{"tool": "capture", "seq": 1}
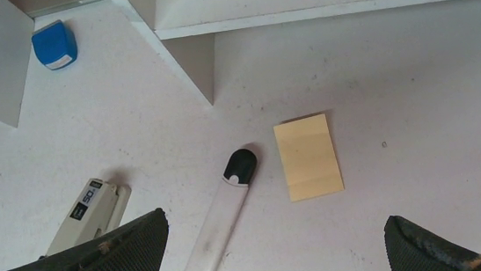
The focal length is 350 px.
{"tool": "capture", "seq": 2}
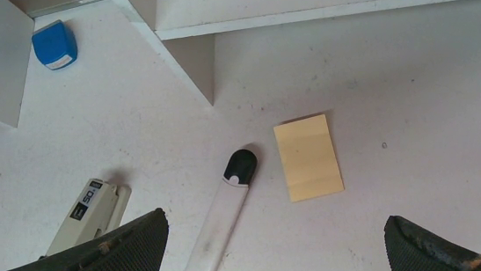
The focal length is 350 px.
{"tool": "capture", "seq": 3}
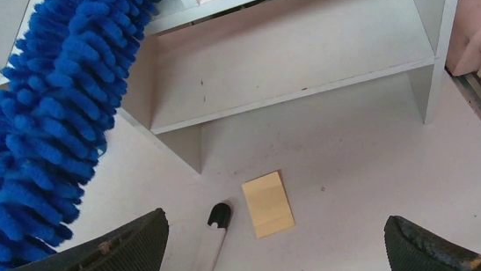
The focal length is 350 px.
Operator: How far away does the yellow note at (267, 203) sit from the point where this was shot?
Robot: 44.9 centimetres
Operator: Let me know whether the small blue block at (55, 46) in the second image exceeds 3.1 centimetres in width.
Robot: Yep
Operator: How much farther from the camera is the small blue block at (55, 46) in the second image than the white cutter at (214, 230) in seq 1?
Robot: 8.1 centimetres
